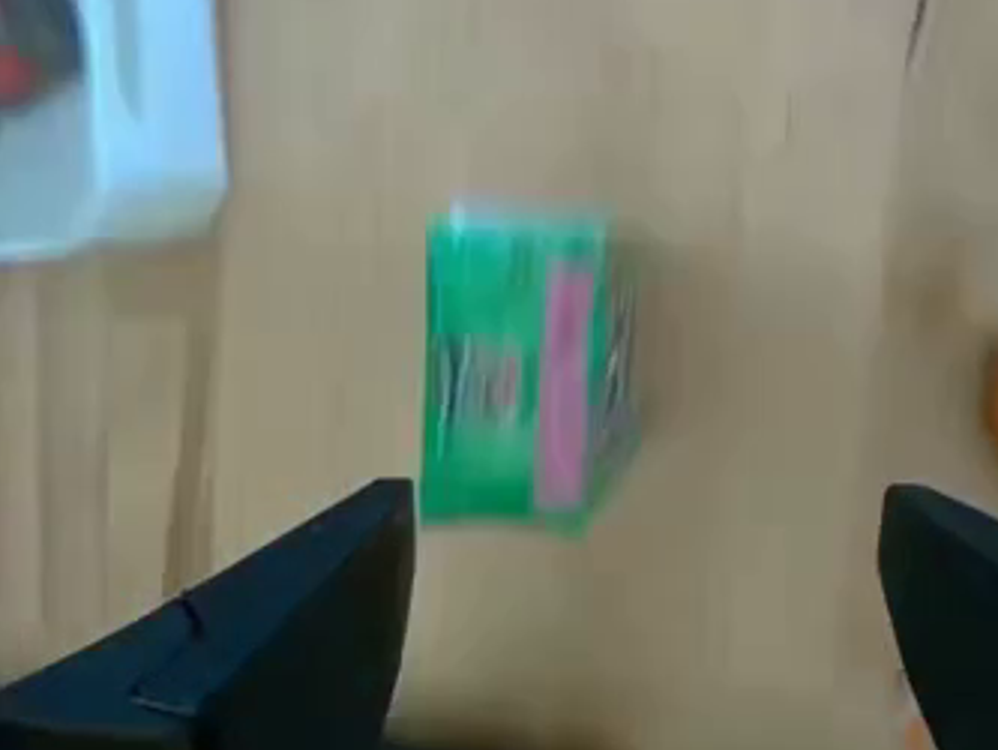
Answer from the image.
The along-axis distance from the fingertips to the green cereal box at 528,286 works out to 109 millimetres.
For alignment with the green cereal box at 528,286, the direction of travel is left.
